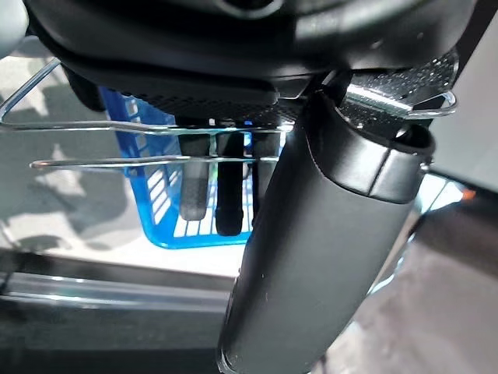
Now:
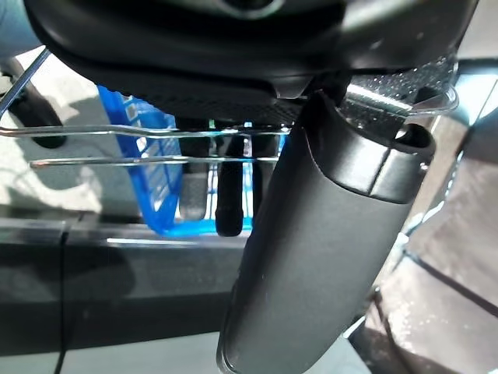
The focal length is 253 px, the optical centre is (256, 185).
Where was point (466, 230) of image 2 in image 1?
[408, 312]
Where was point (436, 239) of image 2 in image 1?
[380, 315]
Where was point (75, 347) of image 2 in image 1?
out of view
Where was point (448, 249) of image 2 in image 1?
[389, 328]
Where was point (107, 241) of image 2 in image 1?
[43, 297]
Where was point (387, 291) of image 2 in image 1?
[332, 355]
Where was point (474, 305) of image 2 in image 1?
out of view
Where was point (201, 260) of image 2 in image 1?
[141, 320]
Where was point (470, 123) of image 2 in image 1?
[423, 210]
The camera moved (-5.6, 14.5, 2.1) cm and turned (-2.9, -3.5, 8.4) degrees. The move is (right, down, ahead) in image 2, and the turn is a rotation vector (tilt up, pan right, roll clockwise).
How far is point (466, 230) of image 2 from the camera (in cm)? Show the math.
Same point in image 1: (408, 312)
Lens distortion: small
Corrected for the turn = (408, 312) rotated by (2.9, 3.5, -8.4) degrees = (443, 276)
Disparity in y = 276 - 230 = 46 px
Pixels from centre = 276 - 185 = 91 px
Depth = (focal length * move down - pixels from centre * move ahead) / disparity = (253 * 14.5 - 91 * 2.1) / 46 = (3668.5 - 191.1) / 46 = 3477.4 / 46 = 75.6 cm
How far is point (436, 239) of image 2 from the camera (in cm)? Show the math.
Same point in image 1: (380, 315)
Lens distortion: small
Corrected for the turn = (380, 315) rotated by (2.9, 3.5, -8.4) degrees = (414, 283)
Disparity in y = 283 - 239 = 44 px
Pixels from centre = 283 - 185 = 98 px
Depth = (focal length * move down - pixels from centre * move ahead) / disparity = (253 * 14.5 - 98 * 2.1) / 44 = (3668.5 - 205.8) / 44 = 3462.7 / 44 = 78.7 cm
